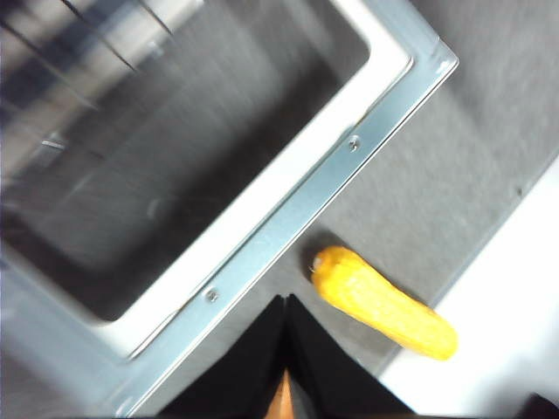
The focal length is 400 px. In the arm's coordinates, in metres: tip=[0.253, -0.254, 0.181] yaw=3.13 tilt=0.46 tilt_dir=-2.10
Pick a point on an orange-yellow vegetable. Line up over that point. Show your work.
Orange-yellow vegetable: pixel (346, 281)
Going straight down, the gripper lands at: (243, 267)
Gap right in the image ≈ 0.070 m
Gap up in the image ≈ -0.013 m
Image right, in the arm's axes = (cos(yaw), sin(yaw)) = (cos(3.13), sin(3.13)) = (-1.000, 0.012)
Image up, in the arm's axes = (-sin(yaw), cos(yaw)) = (-0.012, -1.000)
Move = gap right × image right + gap up × image up = 0.070 × (-1.000, 0.012) + (-0.013) × (-0.012, -1.000) = (-0.070, 0.014) m
Goal = tip + move = (0.253, -0.254) + (-0.070, 0.014) = (0.183, -0.240) m
Distance to move = √((-0.070)² + 0.014²) = 0.071 m
Lined up already (within 0.02 m)? 0.071 ≥ 0.02, so no
